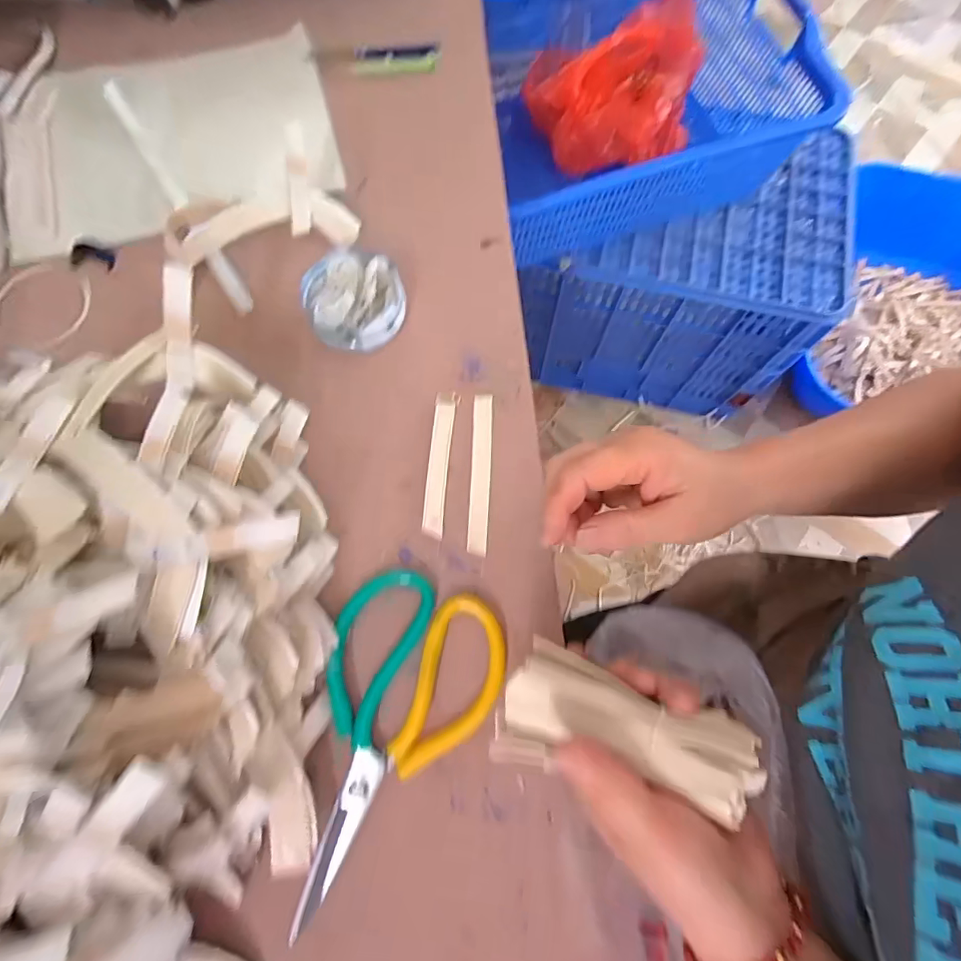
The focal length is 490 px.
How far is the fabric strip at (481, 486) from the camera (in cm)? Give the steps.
Edge pixels: (484, 394), (476, 556)
Real size: about 11.2 cm
Apparent size = sqrt((484 - 476)^2 + (556 - 394)^2) = 162 px
Depth = focal length * real size / apparent size = 490 * 11.2 / 162 = 33.9 cm
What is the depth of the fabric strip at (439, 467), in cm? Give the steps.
Edge pixels: (446, 395), (431, 537)
Real size: about 9.7 cm
Apparent size = sqrt((446 - 431)^2 + (537 - 395)^2) = 143 px
Depth = focal length * real size / apparent size = 490 * 9.7 / 143 = 33.2 cm
